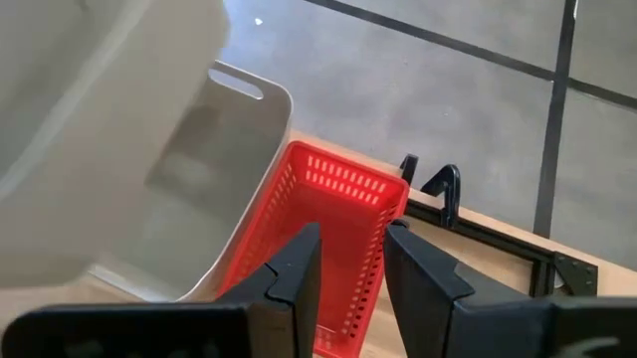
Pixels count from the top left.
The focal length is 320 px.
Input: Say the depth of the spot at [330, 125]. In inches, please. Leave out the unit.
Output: 58.9
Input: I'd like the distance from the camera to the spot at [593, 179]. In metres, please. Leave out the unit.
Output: 1.492
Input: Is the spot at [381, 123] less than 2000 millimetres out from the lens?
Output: Yes
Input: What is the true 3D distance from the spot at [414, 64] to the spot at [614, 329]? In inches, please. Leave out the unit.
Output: 70.9
